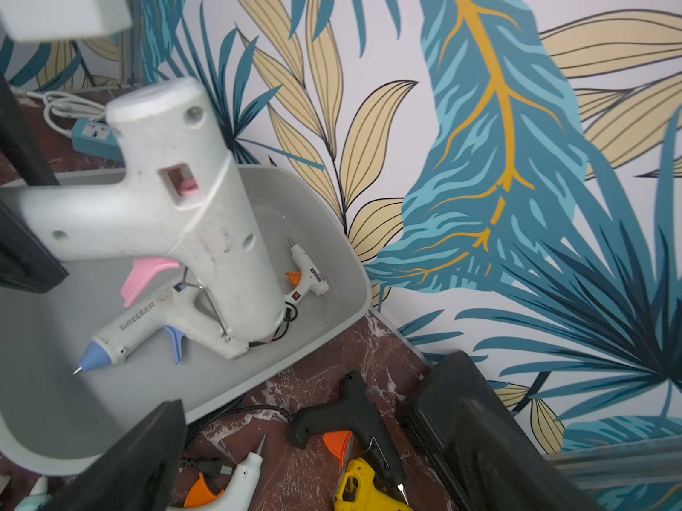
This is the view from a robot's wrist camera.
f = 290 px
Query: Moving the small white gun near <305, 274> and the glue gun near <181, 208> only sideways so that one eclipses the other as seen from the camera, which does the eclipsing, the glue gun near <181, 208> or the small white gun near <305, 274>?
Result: the glue gun
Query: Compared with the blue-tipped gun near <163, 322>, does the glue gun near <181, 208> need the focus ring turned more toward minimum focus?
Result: yes
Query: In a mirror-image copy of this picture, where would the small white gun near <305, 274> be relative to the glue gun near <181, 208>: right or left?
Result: left
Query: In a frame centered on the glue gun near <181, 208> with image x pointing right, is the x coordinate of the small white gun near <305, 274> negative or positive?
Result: positive
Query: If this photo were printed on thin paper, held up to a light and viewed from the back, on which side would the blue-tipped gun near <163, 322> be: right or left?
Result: right
